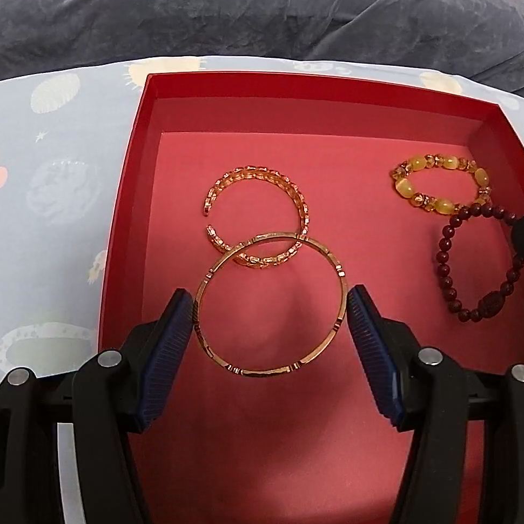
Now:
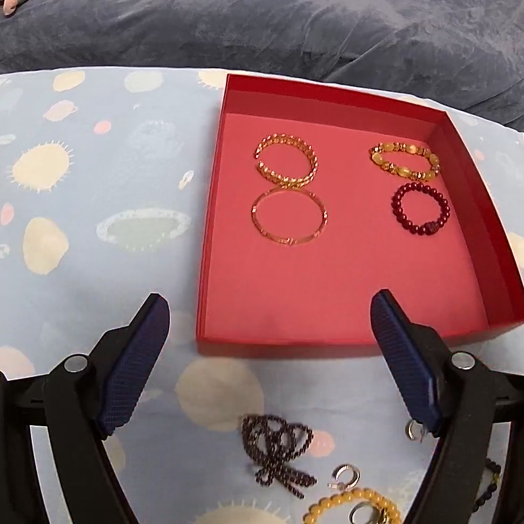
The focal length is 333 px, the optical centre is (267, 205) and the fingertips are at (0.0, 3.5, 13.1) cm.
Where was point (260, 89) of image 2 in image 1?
[209, 87]
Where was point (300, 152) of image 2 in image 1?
[282, 194]
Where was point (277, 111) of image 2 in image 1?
[242, 120]
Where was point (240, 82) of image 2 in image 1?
[174, 85]
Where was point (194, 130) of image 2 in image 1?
[111, 169]
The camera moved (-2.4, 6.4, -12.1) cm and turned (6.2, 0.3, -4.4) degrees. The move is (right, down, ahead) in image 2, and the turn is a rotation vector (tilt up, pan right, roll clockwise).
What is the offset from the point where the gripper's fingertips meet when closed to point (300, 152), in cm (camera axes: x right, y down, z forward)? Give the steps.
Match in image 1: (282, 194)
Lens distortion: small
Without the rotation = (282, 194) rotated by (-6.2, -0.3, 4.4) degrees = (280, 231)
Shift in y = 231 − 152 = 79 px
Pixels from centre = 231 − 205 = 26 px
Depth = (focal length × move down − pixels from centre × move ahead) / shift = (333 × 6.4 − 26 × (-12.1)) / 79 = (2131.2 − (-314.6)) / 79 = 2445.8 / 79 = 31.0 cm
Right of the camera = (x − centre x) × depth / focal length = (300 − 267) × 31.0 / 333 = 3.1 cm
Down from the camera = (y − centre y) × depth / focal length = (152 − 205) × 31.0 / 333 = -4.9 cm
Offset = (right, down, depth) − fingertips = (3.1, -4.9, 31.0) − (0.0, 3.5, 13.1) = (3.1, -8.4, 17.9) cm
Between the fingers? no
